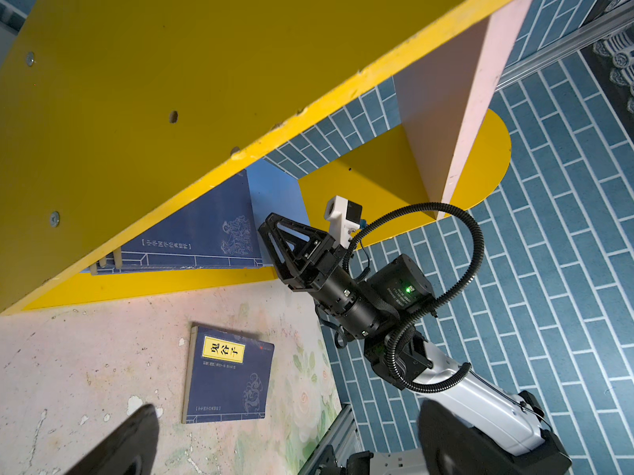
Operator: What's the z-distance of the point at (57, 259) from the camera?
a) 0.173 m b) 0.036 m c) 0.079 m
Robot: a)
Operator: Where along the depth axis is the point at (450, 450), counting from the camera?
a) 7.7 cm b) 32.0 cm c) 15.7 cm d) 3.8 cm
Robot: a)
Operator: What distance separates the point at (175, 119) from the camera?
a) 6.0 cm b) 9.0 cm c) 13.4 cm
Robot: c)
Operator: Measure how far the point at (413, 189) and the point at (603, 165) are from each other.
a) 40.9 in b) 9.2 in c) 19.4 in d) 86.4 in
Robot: c)
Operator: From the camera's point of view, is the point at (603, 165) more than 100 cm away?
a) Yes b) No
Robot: b)
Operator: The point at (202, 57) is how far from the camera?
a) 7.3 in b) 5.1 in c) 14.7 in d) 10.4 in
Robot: b)
